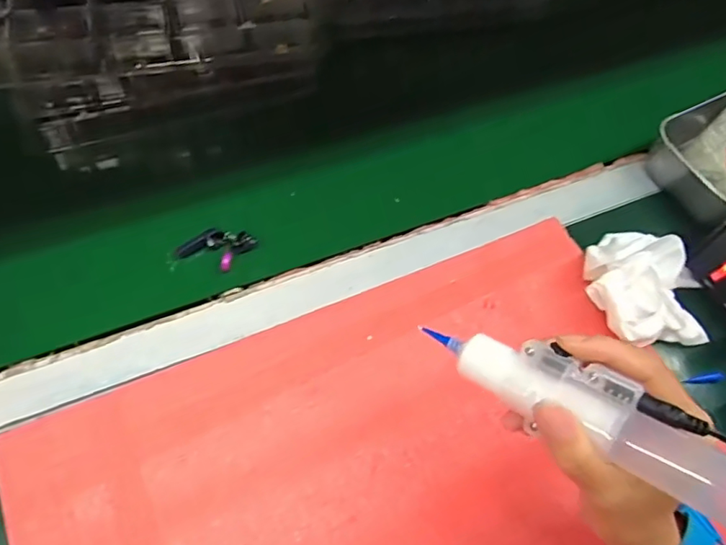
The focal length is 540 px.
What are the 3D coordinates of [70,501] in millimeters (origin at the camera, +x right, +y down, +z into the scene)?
(-163, 127, 302)

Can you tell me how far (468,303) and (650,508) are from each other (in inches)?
7.02

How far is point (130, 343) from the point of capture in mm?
358

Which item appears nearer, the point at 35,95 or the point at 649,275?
the point at 649,275

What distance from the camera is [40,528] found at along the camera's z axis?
0.294 metres

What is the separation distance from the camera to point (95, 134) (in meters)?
0.458

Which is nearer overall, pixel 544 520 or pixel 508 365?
pixel 508 365

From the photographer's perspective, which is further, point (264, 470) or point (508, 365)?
point (264, 470)

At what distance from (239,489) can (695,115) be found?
51.4 cm

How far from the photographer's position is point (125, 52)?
436 millimetres

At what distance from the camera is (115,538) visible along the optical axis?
29.5 centimetres

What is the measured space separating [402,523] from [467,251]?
19.7cm

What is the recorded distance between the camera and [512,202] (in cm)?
44.8

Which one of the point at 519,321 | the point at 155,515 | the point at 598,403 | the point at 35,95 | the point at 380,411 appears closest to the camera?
the point at 598,403

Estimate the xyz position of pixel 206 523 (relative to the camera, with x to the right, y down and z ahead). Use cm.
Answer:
(-8.8, 14.1, 30.5)

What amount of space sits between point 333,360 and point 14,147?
0.310 meters

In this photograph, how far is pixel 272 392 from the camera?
343mm

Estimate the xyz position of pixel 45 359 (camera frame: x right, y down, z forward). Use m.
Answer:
(-0.205, 0.056, 0.351)

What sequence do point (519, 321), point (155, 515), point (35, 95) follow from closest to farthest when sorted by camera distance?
point (155, 515) → point (519, 321) → point (35, 95)

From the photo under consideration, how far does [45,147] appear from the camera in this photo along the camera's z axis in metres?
0.448

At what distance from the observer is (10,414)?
33.2 cm

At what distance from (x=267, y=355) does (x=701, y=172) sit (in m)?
0.369

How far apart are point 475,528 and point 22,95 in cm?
45.0
